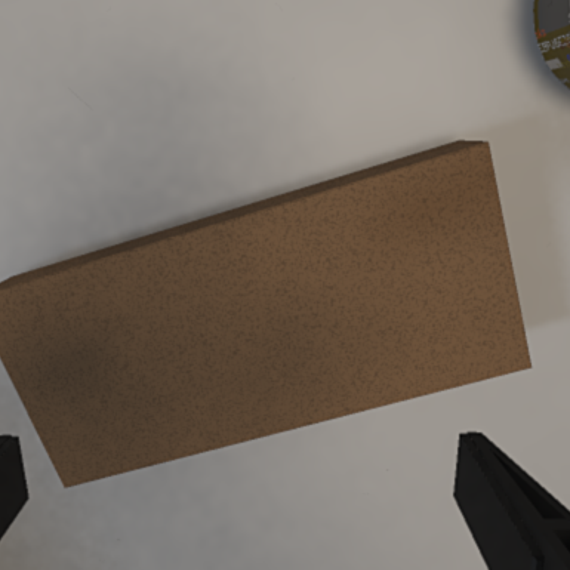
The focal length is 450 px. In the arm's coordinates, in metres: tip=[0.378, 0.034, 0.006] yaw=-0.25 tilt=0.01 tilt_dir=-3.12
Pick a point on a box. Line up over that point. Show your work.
Box: at (265, 316)
Spot straight below the gripper: (260, 310)
Offset right in the image: about 0.002 m
Offset up in the image: about -0.003 m
Image right, in the arm's axes = (cos(yaw), sin(yaw)) = (cos(-0.25), sin(-0.25)) = (0.969, -0.247)
Image up, in the arm's axes = (-sin(yaw), cos(yaw)) = (0.247, 0.969)
Move = offset right * image right + offset up * image up = 0.002 * (0.969, -0.247) + (-0.003) * (0.247, 0.969) = (0.001, -0.003) m
Goal = tip + move = (0.378, 0.034) + (0.001, -0.003) = (0.379, 0.031) m
Distance to move = sqrt(0.001^2 + (-0.003)^2) = 0.003 m
Lined up before moving (within 0.02 m)? 0.003 < 0.02, so yes
